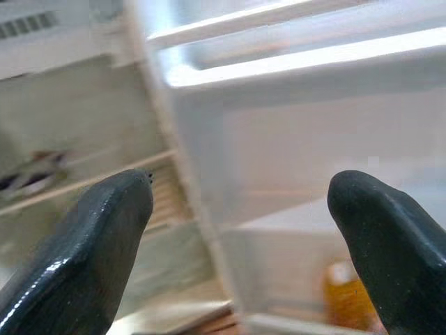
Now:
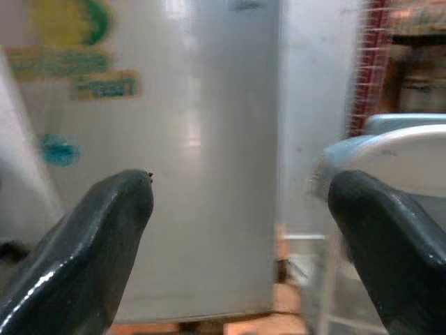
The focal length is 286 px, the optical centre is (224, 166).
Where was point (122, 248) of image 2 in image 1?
on the gripper
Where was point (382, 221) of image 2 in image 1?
on the gripper
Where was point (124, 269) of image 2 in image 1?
on the gripper
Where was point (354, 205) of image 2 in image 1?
on the gripper
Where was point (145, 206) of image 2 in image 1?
on the gripper
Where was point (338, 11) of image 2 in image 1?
out of view
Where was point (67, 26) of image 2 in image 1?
out of view
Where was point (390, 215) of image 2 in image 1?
on the gripper
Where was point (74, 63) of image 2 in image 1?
out of view
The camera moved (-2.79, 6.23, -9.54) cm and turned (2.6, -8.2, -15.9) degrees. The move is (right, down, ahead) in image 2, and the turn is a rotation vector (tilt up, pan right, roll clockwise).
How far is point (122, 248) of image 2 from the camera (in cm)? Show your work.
Same point in image 1: it moves with the camera, so can't triangulate
Estimated depth ≈ 7.5 cm
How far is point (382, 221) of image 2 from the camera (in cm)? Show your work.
Same point in image 1: it moves with the camera, so can't triangulate
Estimated depth ≈ 7.2 cm
